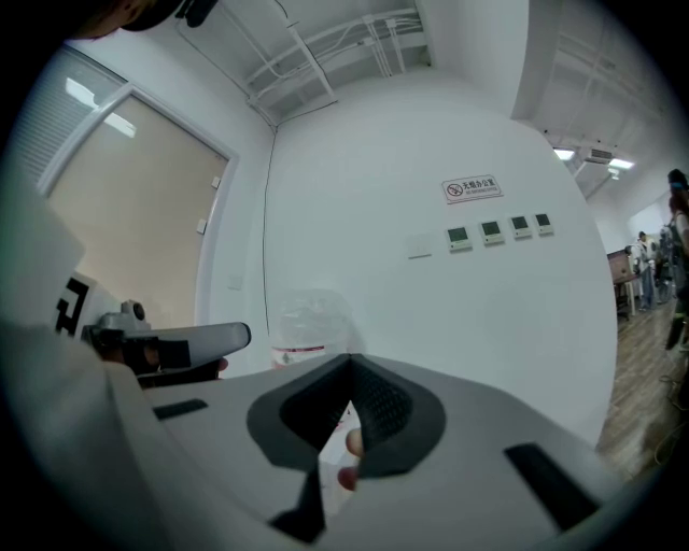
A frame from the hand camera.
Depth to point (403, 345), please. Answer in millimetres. approx. 533 mm
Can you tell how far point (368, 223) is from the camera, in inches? approx. 26.5 in
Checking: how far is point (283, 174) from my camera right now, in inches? approx. 39.4 in
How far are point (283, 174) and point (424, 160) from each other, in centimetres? approx. 91.3 cm
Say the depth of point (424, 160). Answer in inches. approx. 24.5 in
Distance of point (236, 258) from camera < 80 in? yep
